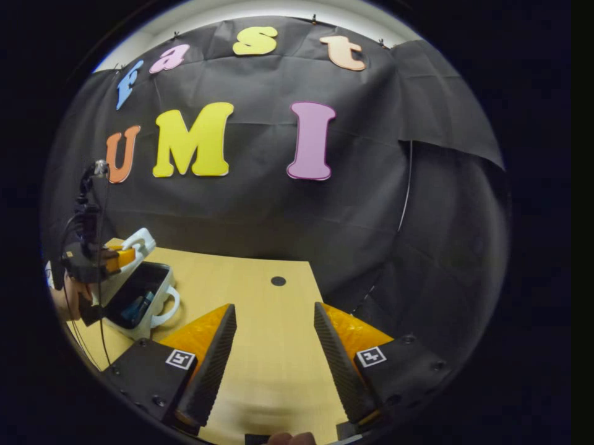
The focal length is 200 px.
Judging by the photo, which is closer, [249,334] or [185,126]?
[249,334]

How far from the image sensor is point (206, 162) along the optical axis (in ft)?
2.330

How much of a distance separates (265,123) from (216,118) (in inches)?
7.62

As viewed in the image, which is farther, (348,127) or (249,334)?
(348,127)

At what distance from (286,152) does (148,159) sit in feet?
1.878

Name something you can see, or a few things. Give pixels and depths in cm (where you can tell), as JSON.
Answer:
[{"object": "pale hard-shell suitcase", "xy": [140, 290]}, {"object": "light wooden table", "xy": [262, 346], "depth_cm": 43.4}]

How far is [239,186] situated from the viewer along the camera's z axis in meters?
0.756

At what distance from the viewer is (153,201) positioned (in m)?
0.701

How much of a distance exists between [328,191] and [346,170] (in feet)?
0.416

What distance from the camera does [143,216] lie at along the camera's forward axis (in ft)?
2.312

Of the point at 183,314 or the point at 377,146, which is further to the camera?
the point at 377,146

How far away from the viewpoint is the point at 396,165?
851 mm

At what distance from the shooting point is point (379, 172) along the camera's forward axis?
84.4cm

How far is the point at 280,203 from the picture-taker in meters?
0.807

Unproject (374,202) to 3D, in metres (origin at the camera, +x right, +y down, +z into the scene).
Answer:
(0.353, -0.110, 0.880)

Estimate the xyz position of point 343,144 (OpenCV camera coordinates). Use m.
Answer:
(0.197, -0.365, 0.774)

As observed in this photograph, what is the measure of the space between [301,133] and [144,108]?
71.8 centimetres

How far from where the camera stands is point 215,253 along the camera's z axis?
83.7 cm
